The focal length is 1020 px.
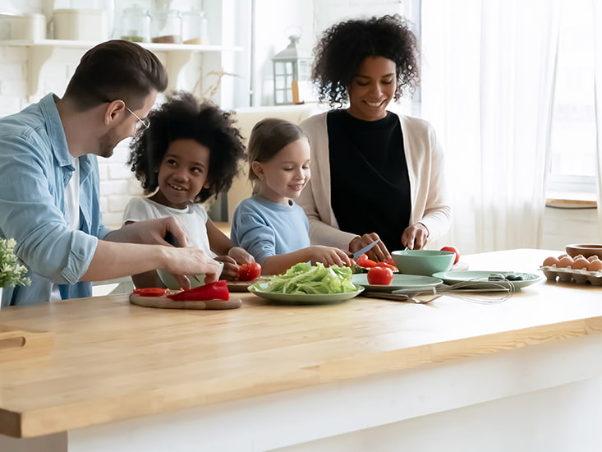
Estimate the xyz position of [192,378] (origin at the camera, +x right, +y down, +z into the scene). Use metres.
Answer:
(-0.14, 0.19, 1.30)

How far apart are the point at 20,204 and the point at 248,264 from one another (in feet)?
2.09

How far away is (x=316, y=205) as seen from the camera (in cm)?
302

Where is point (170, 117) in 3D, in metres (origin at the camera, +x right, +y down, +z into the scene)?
(-0.34, -0.28, 2.62)

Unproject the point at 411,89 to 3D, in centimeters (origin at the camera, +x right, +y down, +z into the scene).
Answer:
(35, -44, 335)

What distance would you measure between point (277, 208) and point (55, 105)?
32.5 inches

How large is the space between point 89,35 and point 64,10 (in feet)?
0.47

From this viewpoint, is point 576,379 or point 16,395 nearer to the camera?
point 16,395

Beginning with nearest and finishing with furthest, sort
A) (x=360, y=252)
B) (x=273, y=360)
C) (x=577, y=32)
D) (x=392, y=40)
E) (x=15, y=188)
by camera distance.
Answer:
1. (x=273, y=360)
2. (x=15, y=188)
3. (x=360, y=252)
4. (x=392, y=40)
5. (x=577, y=32)

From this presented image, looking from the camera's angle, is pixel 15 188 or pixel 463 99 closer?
pixel 15 188

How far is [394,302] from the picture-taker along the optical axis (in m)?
2.06

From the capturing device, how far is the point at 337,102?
124 inches

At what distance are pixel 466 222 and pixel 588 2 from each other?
99 centimetres

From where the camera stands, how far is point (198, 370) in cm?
135

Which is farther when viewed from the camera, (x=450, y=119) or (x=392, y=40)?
(x=450, y=119)

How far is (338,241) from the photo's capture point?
2.84 meters

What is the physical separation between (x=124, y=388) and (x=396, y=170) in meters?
1.87

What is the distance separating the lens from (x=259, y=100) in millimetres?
4902

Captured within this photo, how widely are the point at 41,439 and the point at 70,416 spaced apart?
15 cm

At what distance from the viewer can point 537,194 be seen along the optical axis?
3.96m

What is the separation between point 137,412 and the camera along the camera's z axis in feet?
3.94

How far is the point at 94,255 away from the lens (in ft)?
6.04

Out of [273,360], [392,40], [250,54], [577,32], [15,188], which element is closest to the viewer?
[273,360]
